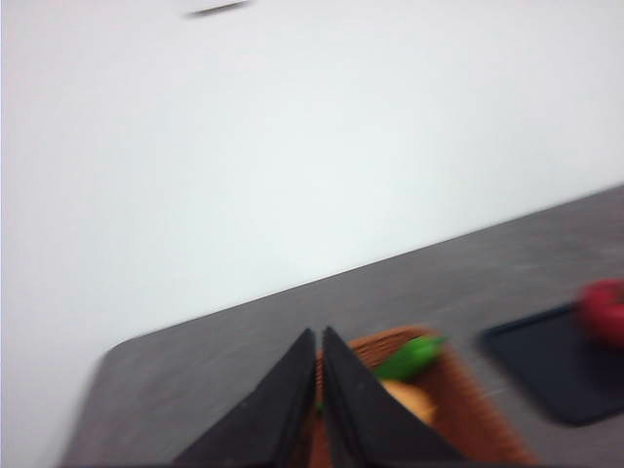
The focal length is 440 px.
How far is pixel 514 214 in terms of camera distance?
0.881 metres

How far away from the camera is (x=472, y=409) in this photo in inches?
15.24

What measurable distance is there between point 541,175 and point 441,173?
21.7 centimetres

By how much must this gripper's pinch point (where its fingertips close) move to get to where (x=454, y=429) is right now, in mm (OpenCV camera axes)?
(123, 150, 286)

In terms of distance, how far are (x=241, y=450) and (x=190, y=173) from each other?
68.3 centimetres

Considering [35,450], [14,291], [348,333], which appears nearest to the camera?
[348,333]

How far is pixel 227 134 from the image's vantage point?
2.324ft

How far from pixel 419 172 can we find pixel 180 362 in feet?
1.688

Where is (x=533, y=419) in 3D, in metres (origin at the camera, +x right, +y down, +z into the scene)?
(0.217, 0.188, 0.451)

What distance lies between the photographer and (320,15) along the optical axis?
27.24 inches

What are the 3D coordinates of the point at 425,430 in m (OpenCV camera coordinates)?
(0.018, 0.033, 0.075)

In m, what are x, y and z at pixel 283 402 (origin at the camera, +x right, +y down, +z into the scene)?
(-0.007, 0.032, 0.084)

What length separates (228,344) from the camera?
2.262ft

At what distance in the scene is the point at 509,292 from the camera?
657 millimetres

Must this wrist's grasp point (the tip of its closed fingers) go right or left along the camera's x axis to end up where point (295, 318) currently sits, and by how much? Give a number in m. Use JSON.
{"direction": "left", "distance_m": 0.039}

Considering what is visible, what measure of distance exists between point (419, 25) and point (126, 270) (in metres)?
0.625

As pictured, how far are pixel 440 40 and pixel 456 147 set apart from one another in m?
0.184

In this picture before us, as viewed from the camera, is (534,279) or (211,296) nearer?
(534,279)

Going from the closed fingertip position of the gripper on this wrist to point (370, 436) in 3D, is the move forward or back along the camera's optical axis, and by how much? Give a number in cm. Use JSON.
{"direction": "back", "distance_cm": 5.0}

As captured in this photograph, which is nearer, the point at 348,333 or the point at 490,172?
the point at 348,333

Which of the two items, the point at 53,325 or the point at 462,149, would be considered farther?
the point at 462,149

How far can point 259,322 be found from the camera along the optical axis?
730 millimetres

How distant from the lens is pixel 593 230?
772mm

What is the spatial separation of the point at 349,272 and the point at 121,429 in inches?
17.20

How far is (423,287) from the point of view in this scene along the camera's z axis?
28.37 inches

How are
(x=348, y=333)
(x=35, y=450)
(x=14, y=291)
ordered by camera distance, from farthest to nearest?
(x=35, y=450) → (x=14, y=291) → (x=348, y=333)

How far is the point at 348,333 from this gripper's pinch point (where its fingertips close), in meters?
0.540
